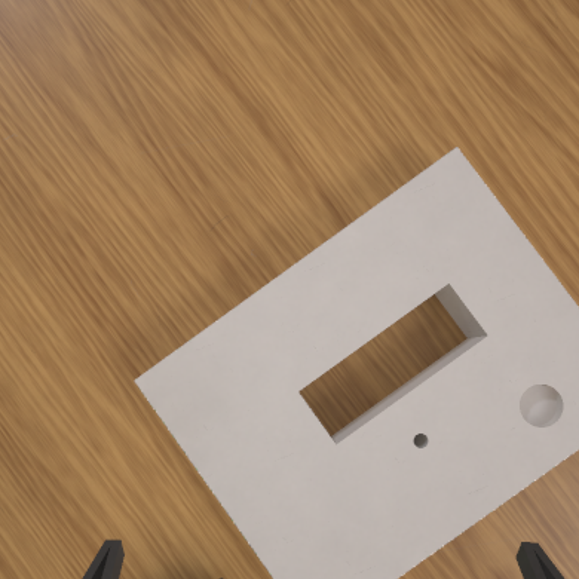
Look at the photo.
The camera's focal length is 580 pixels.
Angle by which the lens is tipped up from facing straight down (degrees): 7
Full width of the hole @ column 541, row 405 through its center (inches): 0.7
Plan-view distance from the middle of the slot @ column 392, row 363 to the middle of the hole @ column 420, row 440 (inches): 1.4
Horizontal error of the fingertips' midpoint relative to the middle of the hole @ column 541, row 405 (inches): 4.1
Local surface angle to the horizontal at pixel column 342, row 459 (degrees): 0
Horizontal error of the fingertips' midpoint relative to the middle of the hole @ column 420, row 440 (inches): 2.0
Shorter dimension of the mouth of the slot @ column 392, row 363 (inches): 1.1
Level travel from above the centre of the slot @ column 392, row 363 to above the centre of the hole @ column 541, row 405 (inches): 2.6
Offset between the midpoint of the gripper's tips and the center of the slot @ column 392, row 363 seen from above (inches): 2.3
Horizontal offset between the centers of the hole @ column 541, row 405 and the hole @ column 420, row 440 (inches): 2.1
